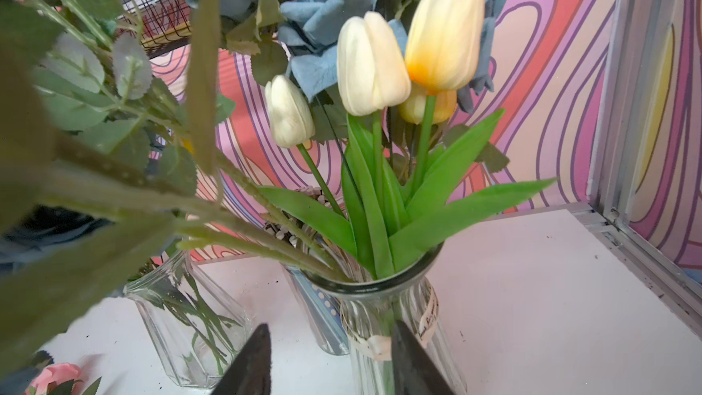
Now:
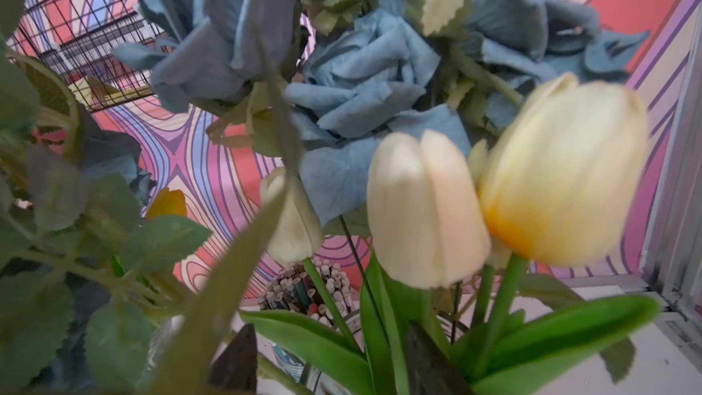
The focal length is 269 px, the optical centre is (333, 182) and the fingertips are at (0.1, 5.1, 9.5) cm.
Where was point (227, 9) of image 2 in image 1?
out of view
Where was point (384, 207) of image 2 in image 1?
[344, 62]
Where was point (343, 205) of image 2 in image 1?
[323, 85]
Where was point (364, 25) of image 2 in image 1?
out of view
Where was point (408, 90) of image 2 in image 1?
out of view
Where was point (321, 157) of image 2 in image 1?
[307, 60]
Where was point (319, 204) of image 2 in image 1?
[305, 86]
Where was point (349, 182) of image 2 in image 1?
[327, 73]
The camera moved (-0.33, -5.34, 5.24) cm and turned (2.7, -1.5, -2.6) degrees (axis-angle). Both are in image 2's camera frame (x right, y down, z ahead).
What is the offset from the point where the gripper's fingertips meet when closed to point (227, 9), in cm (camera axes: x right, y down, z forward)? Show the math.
Match in image 1: out of view, so can't triangulate
Estimated depth ≈ 8.5 cm
Right of the camera ≈ -3.3 cm
Down from the camera ≈ -5.1 cm
Offset = (right, down, depth) - fingertips = (-3.3, -5.1, 8.5) - (0.1, 5.1, 9.5) = (-3.4, -10.2, -1.0) cm
Between the fingers? no
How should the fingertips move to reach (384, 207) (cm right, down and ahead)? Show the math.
Match in image 1: (344, 62)
Lens distortion: small, but non-square pixels can throw off triangulation
Estimated depth ≈ 7.5 cm
Right of the camera = (x - centre x) × depth / focal length = (384 - 333) × 7.5 / 269 = 1.4 cm
Down from the camera = (y - centre y) × depth / focal length = (207 - 182) × 7.5 / 269 = 0.7 cm
Offset = (right, down, depth) - fingertips = (1.4, 0.7, 7.5) - (0.1, 5.1, 9.5) = (1.3, -4.4, -2.0) cm
Between the fingers? no
